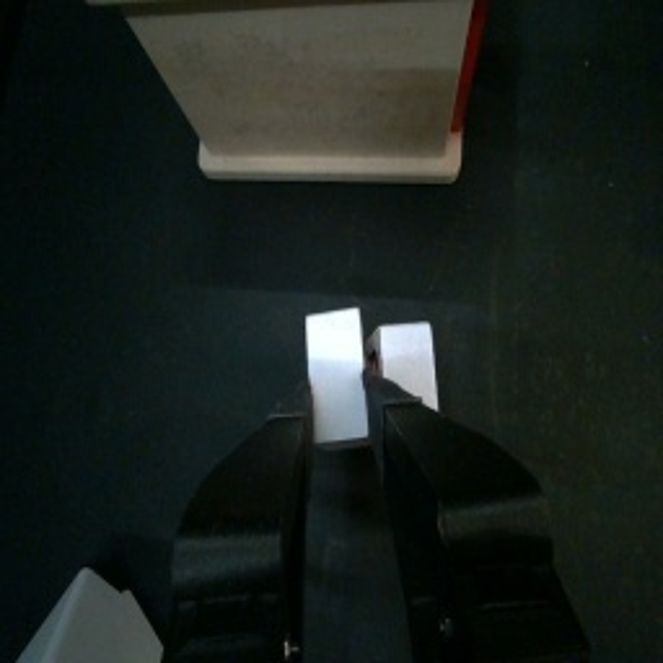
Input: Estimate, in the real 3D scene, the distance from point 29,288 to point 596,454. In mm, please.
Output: 328
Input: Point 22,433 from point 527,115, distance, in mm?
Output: 320
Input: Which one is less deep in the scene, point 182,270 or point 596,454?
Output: point 596,454
